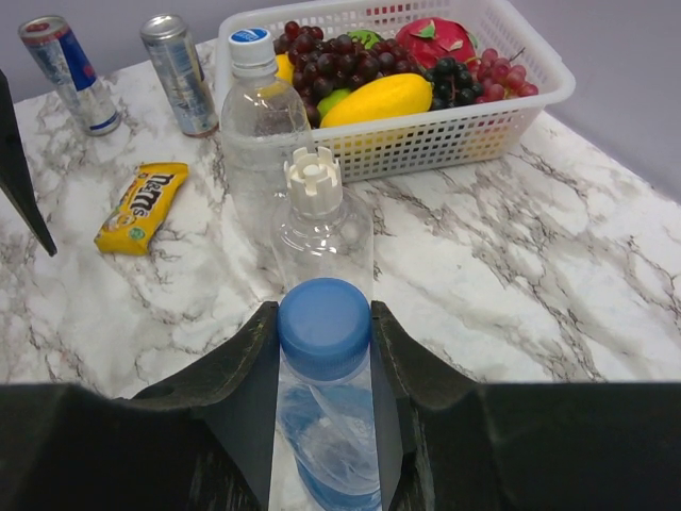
**Question:** In a depth map from this camera where larger values mean farther, would the plain blue cap seen at column 325, row 313 have a smaller value than the pale whitish cap seen at column 313, row 176?
**Answer:** Yes

**Question:** Would a student be correct in claiming the camera is closer to the plain blue cap seen at column 325, row 313 than to the bottle seen at column 322, row 226?
**Answer:** Yes

